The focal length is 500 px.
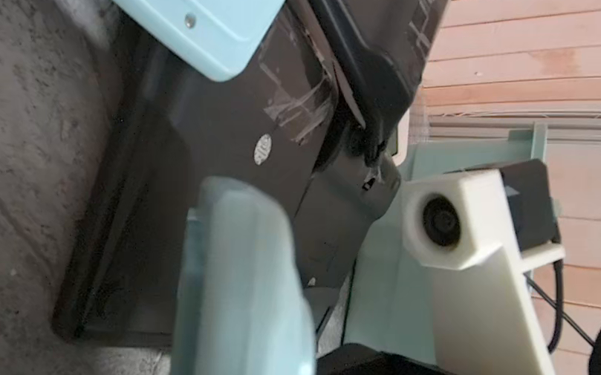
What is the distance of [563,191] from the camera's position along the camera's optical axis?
0.867 m

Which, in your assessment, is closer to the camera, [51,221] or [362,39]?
[51,221]

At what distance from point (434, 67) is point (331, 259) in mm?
579

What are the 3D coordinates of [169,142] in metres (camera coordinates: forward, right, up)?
(0.149, -0.041, 0.013)

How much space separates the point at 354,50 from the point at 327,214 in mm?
90

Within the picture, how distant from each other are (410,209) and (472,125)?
2.526ft

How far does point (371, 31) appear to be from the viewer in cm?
23.6

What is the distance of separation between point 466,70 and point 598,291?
360 millimetres

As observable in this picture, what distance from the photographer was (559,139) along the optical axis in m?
0.893

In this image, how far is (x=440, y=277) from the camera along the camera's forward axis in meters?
0.192

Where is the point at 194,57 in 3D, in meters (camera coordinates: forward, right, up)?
(0.144, -0.032, 0.035)

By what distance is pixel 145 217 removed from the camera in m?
0.149

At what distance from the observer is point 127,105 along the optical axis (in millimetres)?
145

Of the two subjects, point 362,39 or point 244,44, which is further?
point 362,39

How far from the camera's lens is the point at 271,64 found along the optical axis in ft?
0.607

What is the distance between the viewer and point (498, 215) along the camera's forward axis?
0.594ft

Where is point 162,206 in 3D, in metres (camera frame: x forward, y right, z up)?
(0.154, -0.045, -0.006)

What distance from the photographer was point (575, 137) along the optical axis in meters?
0.880

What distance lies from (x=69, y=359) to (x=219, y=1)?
0.113 meters

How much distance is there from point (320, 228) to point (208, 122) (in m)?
0.136
